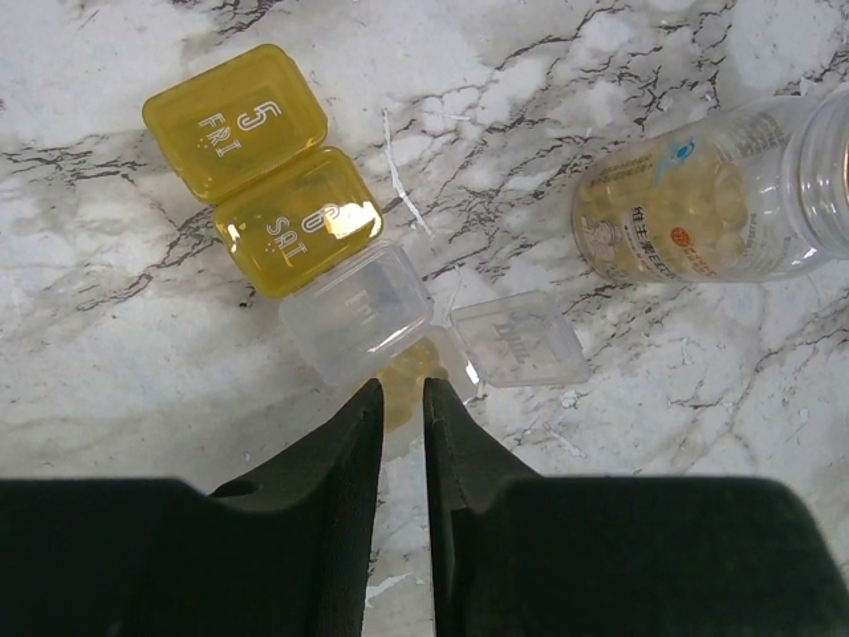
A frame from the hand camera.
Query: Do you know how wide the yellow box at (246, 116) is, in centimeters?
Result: 2.8
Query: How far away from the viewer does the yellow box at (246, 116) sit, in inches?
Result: 5.2
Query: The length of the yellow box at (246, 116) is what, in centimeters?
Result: 4.1
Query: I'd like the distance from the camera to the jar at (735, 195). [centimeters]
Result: 13.1
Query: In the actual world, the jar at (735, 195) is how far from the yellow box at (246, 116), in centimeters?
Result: 12.7
